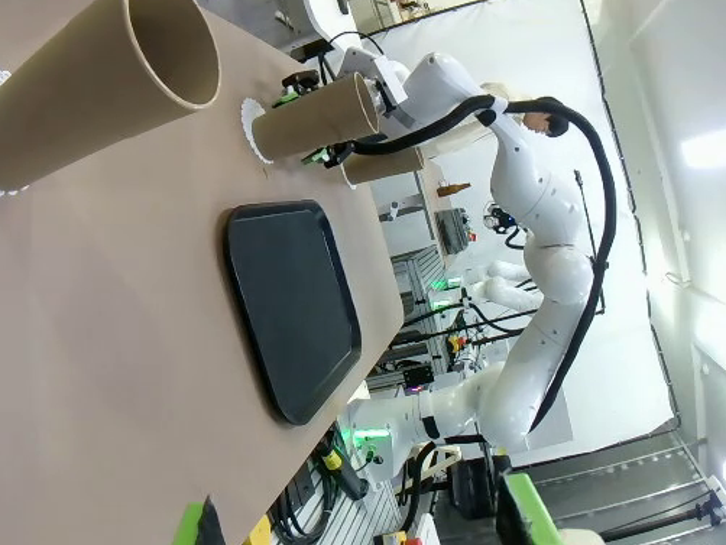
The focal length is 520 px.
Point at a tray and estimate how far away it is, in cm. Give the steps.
Position in the image: (291, 308)
Edges: (264, 204), (324, 402)
Size in pixels = sqrt((324 - 264)^2 + (402 - 204)^2) = 207 px
True size ≈ 28.1 cm
Depth = focal length * true size / size in pixels = 520 * 28.1 / 207 = 70.6 cm
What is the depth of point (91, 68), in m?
0.206
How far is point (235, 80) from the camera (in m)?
0.673
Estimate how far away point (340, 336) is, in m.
0.874
